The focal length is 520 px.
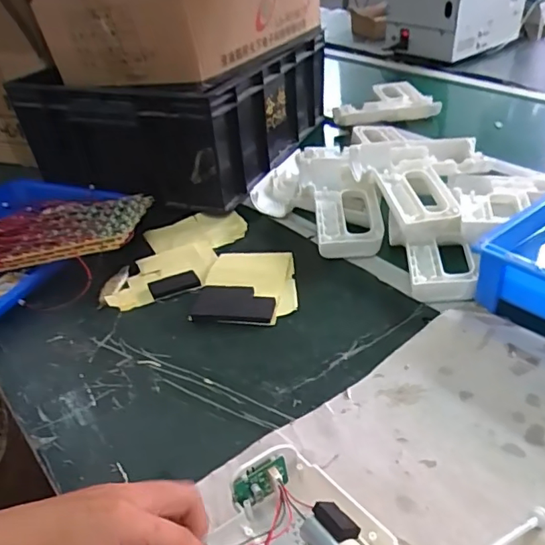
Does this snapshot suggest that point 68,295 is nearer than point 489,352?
No

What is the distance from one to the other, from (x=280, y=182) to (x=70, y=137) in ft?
1.079

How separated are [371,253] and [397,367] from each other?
208mm

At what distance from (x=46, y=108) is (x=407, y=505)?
779 mm

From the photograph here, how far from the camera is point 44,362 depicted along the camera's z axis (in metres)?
0.569

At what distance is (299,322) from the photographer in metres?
0.581

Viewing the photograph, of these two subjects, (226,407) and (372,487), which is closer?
(372,487)

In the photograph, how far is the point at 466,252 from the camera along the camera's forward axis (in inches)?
25.99

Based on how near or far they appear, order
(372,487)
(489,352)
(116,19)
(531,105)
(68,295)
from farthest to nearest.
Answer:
(531,105) > (116,19) > (68,295) > (489,352) > (372,487)

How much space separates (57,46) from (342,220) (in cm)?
53.1

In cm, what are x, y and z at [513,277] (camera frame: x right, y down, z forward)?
(24.7, 0.7, 52.1)

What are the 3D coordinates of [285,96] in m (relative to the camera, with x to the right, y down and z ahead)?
(0.027, -0.304, 0.977)

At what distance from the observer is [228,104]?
774mm

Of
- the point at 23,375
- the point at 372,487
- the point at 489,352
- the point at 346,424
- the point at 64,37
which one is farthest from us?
the point at 64,37

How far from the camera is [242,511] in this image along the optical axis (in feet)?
1.162

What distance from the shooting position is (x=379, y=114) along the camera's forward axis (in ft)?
3.518

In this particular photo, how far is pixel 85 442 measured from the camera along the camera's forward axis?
0.464 m

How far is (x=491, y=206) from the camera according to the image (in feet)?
2.262

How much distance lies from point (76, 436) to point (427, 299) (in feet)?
1.291

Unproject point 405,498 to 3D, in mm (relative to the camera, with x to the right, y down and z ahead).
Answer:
(105, 177, 379)

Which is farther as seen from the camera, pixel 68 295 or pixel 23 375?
pixel 68 295

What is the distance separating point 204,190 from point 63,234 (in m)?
0.214

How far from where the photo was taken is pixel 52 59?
36.16 inches
